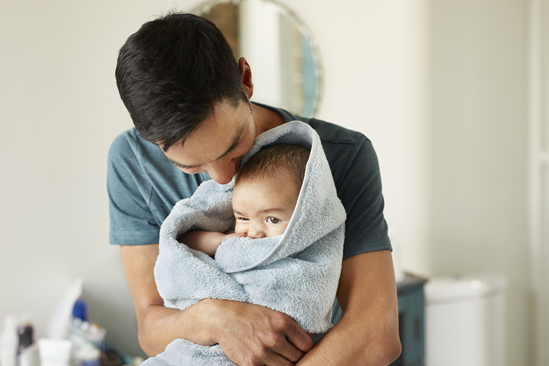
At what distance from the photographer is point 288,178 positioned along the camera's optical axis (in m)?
0.81

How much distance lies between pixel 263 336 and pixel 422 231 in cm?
177

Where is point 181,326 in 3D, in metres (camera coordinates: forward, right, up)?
(0.79, -0.15, -0.23)

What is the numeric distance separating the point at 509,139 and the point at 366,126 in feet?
2.60

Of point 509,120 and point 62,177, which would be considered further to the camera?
point 509,120

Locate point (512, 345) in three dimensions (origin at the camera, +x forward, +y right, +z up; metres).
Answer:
(2.57, 1.26, -0.86)

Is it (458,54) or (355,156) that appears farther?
(458,54)

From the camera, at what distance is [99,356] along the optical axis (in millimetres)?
1657

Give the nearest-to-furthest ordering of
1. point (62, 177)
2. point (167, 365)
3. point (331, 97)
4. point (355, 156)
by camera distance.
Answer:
point (167, 365) → point (355, 156) → point (62, 177) → point (331, 97)

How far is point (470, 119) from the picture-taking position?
92.1 inches

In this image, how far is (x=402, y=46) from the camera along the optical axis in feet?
7.24

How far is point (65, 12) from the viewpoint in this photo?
1730mm

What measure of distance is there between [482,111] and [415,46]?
483mm

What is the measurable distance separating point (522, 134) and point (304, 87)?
119cm

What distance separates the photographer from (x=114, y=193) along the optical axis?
37.9 inches

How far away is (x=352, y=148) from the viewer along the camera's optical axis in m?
0.92

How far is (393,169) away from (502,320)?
33.3 inches

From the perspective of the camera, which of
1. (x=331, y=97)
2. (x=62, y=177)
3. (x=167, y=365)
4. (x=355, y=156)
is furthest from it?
(x=331, y=97)

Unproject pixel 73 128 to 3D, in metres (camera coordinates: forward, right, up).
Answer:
(1.78, -0.73, 0.20)

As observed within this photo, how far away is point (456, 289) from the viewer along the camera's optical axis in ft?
7.00

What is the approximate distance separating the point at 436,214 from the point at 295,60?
3.31 ft

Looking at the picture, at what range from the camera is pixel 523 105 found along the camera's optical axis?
243 centimetres
